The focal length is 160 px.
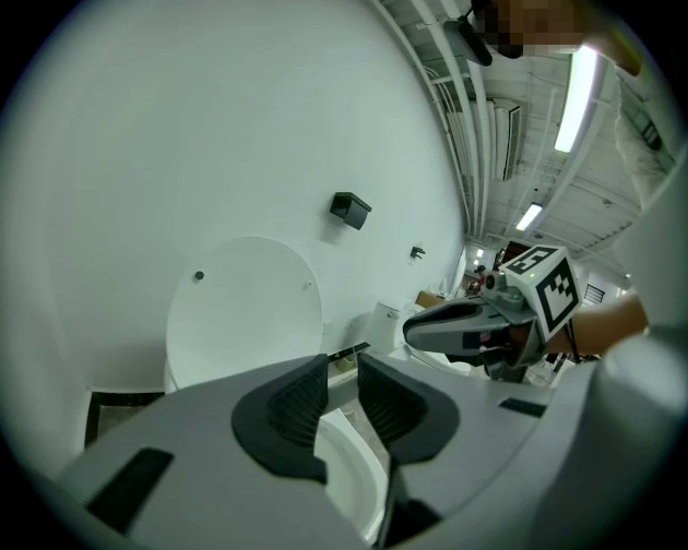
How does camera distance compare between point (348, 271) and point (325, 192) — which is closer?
point (325, 192)

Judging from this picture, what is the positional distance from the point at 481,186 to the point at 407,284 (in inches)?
80.32

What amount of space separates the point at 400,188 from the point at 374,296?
2.768ft

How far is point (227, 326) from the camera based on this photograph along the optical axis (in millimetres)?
289

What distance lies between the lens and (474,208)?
2559mm

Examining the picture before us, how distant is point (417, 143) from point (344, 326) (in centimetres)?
154.8

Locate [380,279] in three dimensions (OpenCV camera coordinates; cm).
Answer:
(29.0, 3.9, 128.8)

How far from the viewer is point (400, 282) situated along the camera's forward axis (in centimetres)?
159.2

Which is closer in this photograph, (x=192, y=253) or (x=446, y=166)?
(x=192, y=253)

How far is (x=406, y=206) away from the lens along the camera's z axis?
1218 millimetres

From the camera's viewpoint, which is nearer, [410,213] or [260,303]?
[260,303]

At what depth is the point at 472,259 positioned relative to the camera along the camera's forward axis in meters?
5.149

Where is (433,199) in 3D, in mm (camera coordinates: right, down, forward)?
(960, -819, 1565)

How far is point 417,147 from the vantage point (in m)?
1.072

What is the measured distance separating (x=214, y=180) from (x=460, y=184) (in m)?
2.968

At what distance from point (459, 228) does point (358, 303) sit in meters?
3.314

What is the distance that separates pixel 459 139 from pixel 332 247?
207.8cm

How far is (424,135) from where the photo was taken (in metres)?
1.088

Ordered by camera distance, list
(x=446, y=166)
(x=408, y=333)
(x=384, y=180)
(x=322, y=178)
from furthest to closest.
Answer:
(x=446, y=166) → (x=384, y=180) → (x=322, y=178) → (x=408, y=333)

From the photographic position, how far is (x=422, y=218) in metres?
1.493

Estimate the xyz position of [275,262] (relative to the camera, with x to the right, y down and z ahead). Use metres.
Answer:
(-0.154, -0.028, 0.357)

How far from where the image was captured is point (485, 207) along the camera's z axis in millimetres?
2352

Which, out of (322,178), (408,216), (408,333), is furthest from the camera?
(408,216)
